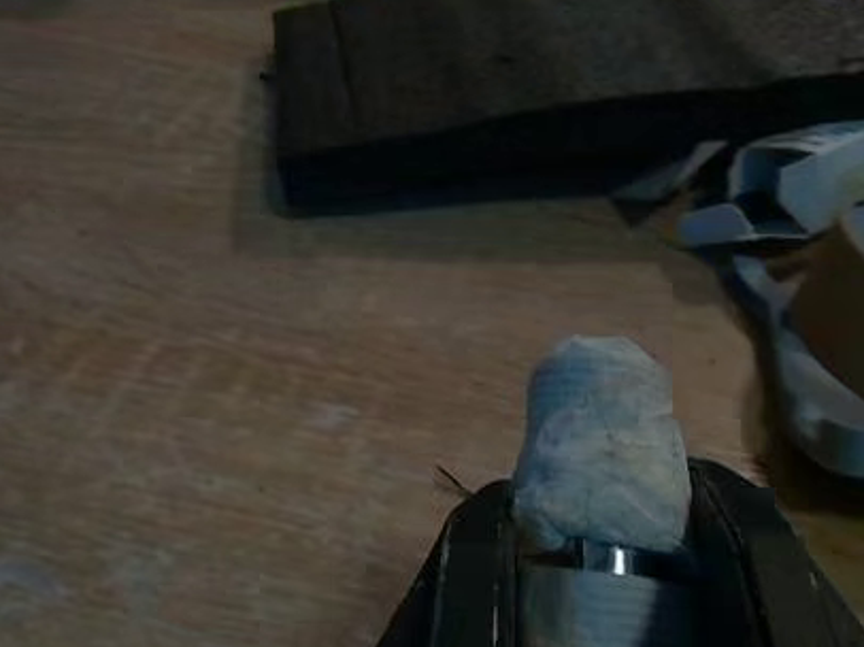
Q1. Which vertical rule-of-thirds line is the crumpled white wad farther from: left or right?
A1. left

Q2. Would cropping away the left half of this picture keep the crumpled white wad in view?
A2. yes

